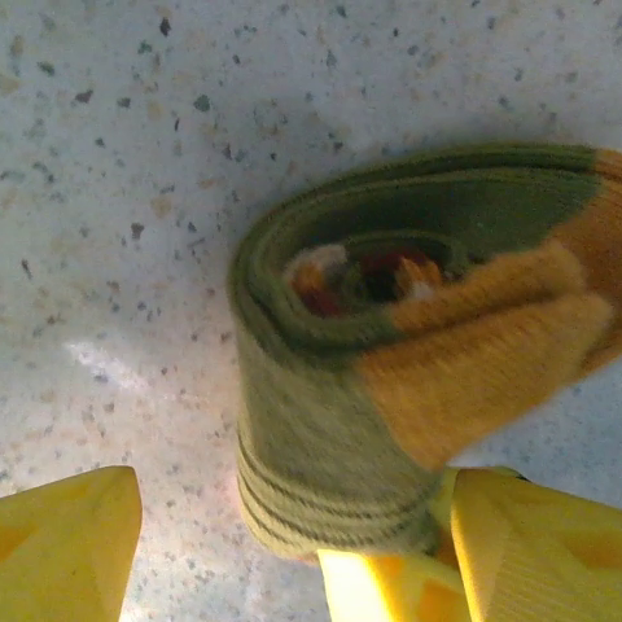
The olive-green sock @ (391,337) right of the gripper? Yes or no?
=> Yes.
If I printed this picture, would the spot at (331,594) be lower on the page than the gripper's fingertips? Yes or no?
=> Yes.
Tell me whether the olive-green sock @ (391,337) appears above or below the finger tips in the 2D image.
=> Above.
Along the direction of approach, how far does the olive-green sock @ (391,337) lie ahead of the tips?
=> About 5 mm.
